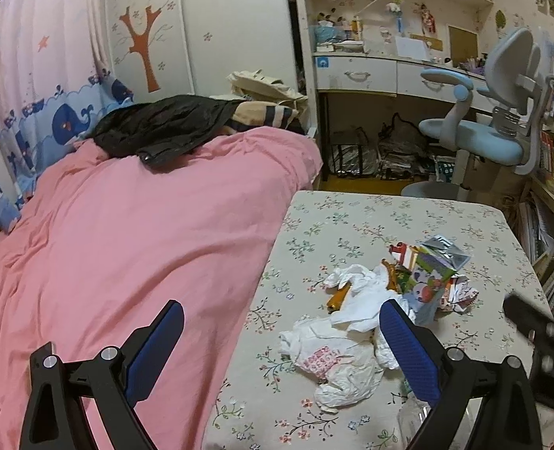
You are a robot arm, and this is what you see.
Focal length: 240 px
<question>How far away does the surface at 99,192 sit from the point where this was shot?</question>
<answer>51.0 centimetres.</answer>
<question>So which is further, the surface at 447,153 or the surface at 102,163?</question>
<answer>The surface at 447,153.</answer>
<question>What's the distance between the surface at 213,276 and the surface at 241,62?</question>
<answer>118.5 centimetres.</answer>
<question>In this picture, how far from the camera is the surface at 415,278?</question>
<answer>20.2 centimetres.</answer>
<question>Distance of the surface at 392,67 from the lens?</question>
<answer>93.0 centimetres.</answer>
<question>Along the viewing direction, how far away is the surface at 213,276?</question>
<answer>31.0 centimetres.</answer>
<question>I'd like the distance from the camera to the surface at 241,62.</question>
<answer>105.5 centimetres.</answer>
